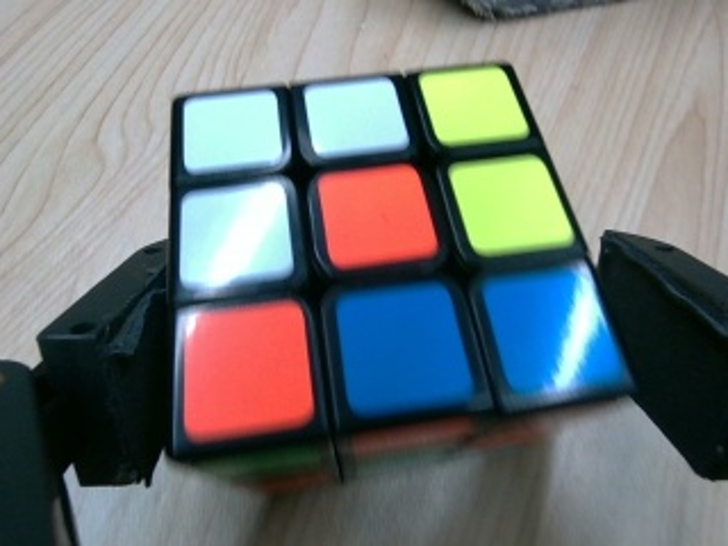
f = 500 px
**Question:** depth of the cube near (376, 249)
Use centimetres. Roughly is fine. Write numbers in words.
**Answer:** seven centimetres

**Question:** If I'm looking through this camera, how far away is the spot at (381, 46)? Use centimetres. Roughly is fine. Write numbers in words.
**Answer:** seventeen centimetres

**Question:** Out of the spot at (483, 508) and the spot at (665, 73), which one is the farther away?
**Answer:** the spot at (665, 73)

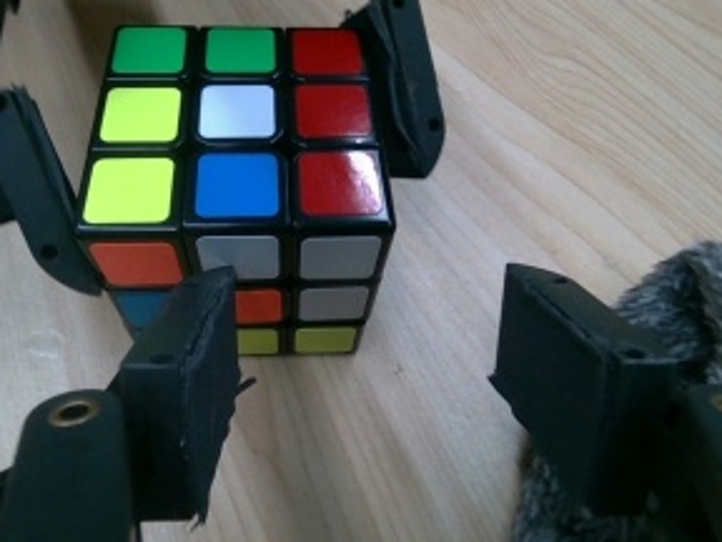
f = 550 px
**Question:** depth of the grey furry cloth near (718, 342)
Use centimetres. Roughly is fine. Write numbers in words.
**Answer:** eleven centimetres

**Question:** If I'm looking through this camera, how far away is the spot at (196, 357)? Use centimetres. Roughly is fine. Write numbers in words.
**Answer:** seven centimetres

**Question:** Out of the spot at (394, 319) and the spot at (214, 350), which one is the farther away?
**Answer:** the spot at (394, 319)

